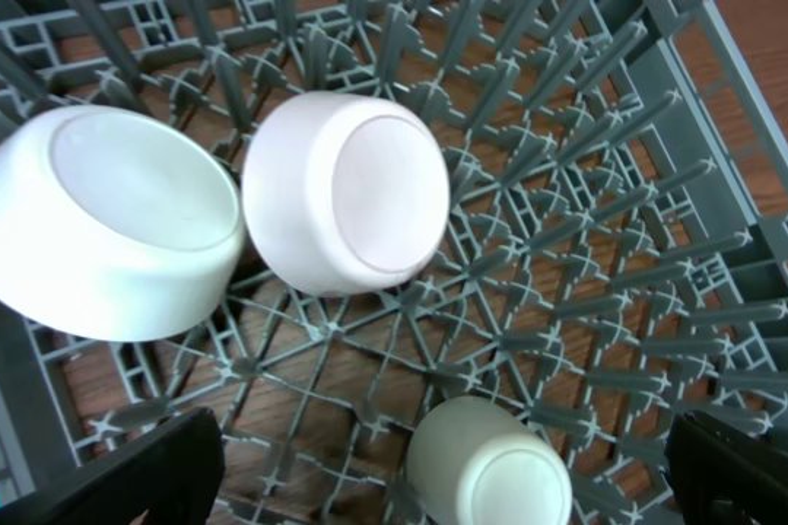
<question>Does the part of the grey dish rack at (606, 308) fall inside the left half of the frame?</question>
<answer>no</answer>
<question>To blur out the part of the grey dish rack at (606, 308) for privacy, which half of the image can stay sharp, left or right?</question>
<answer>left</answer>
